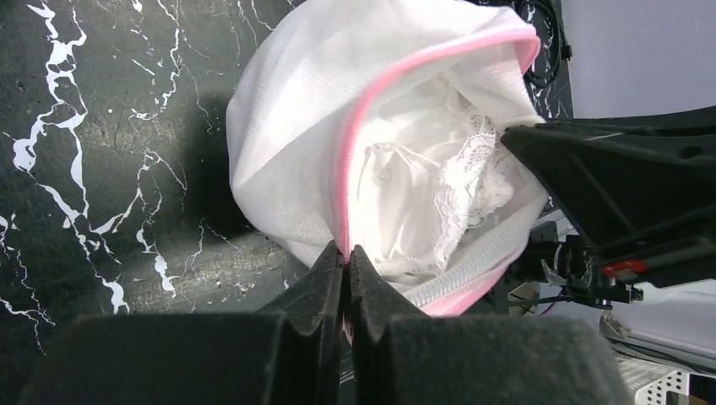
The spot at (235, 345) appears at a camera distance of 3 centimeters.
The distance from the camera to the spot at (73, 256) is 25 centimeters.
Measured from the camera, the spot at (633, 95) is 61 centimeters away.
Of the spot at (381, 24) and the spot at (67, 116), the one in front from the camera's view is the spot at (381, 24).
